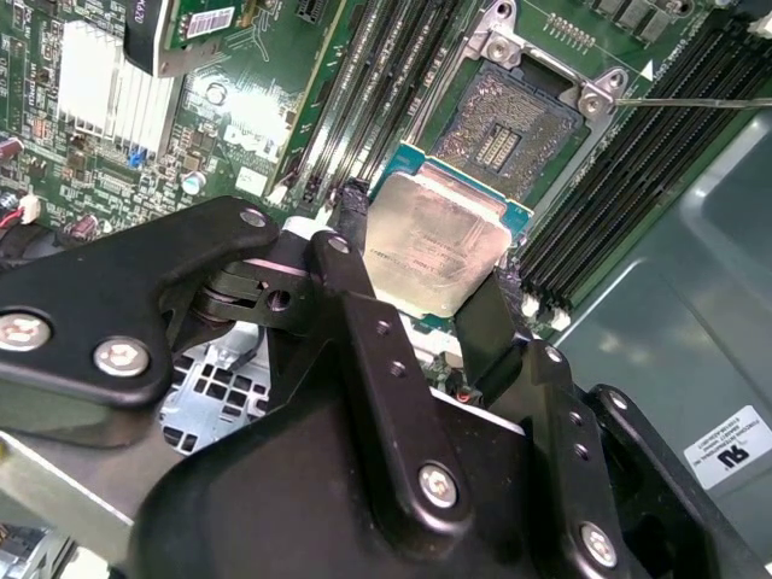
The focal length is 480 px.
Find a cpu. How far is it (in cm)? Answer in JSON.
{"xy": [442, 241], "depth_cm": 14.6}
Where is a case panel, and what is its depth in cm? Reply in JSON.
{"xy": [677, 327], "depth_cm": 20.1}
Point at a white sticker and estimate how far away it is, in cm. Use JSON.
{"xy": [727, 449], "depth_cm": 16.3}
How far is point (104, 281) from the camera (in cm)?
7.2
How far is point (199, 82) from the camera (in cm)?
20.5
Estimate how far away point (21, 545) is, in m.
0.222
